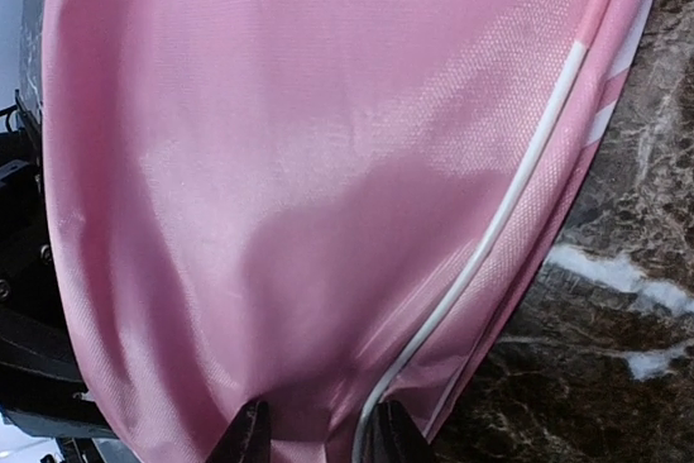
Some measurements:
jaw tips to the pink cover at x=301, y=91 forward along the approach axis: 0.9 in
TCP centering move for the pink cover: 0.2 in to the left, then 2.8 in up
